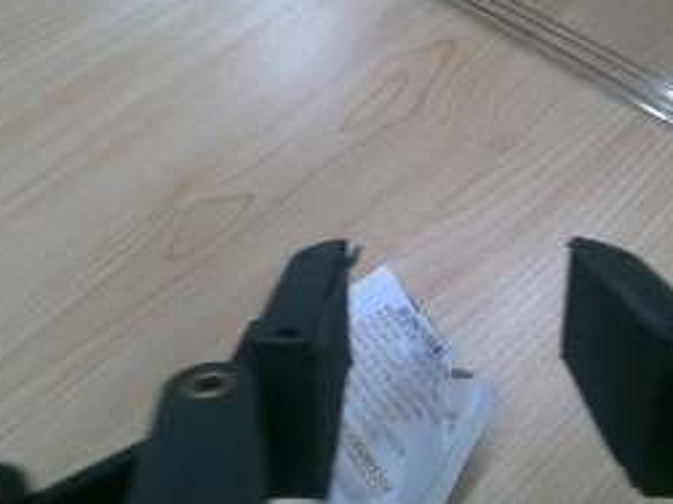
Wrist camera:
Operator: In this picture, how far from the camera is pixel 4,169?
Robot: About 20.3 centimeters
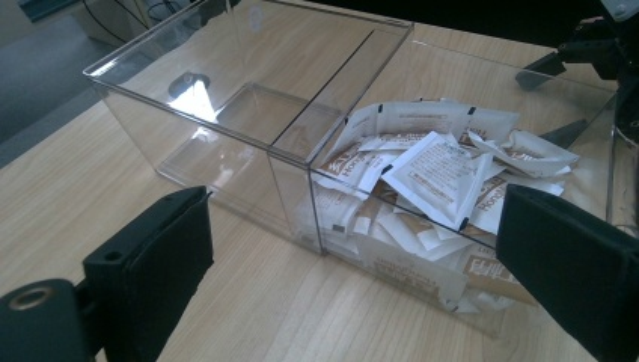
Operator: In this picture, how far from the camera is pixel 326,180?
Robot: About 22.7 centimeters
